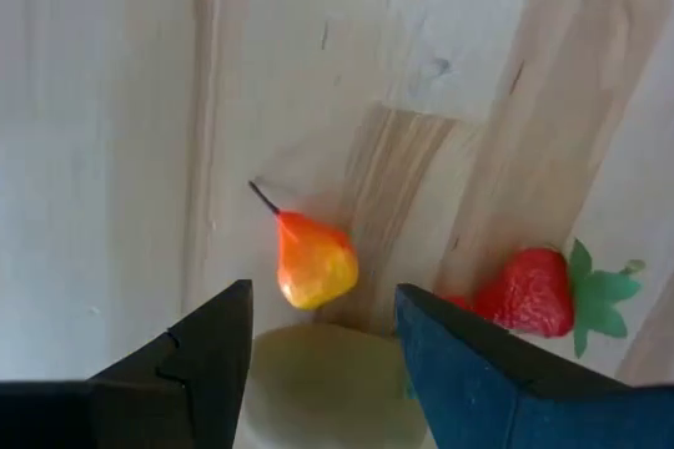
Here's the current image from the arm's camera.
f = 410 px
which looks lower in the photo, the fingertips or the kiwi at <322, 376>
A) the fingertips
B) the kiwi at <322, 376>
B
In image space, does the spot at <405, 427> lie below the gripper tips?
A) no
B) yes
B
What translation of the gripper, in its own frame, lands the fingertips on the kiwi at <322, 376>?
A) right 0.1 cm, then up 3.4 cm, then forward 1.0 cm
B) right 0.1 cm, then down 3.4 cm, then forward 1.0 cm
B
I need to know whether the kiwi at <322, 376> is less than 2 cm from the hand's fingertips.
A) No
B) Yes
A
